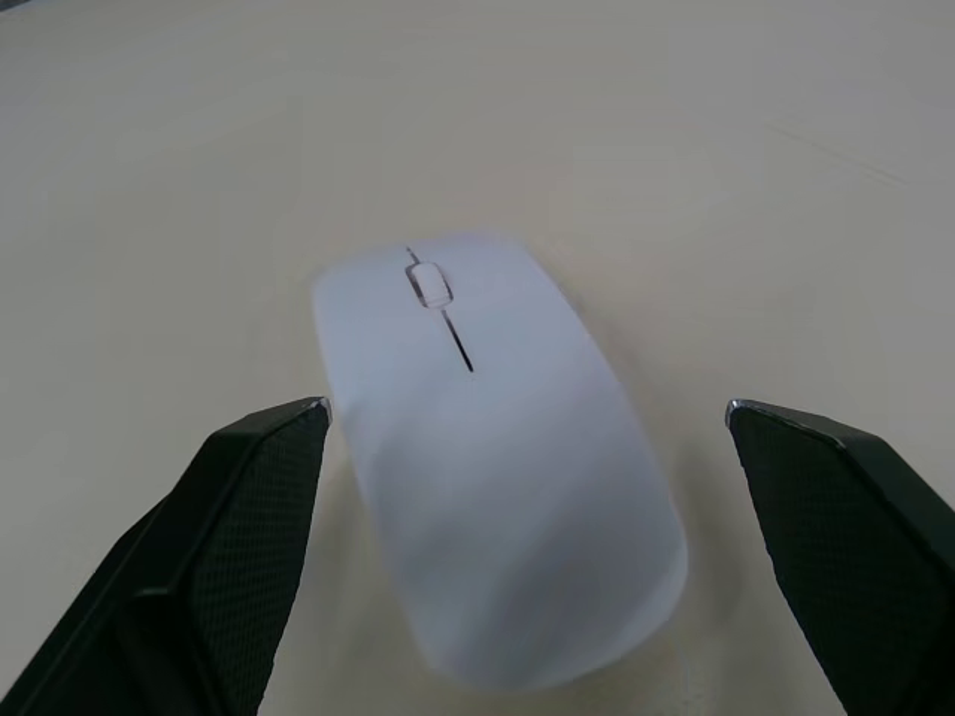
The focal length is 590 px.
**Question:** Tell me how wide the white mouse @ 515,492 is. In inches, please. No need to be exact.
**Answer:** ~2 in

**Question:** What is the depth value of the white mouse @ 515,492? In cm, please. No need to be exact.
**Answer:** ~9 cm

